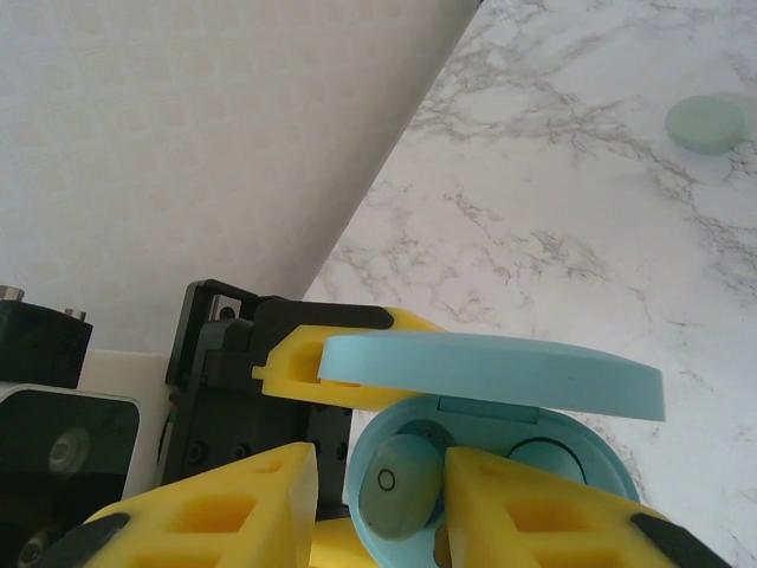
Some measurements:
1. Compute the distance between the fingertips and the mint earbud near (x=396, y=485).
6 millimeters
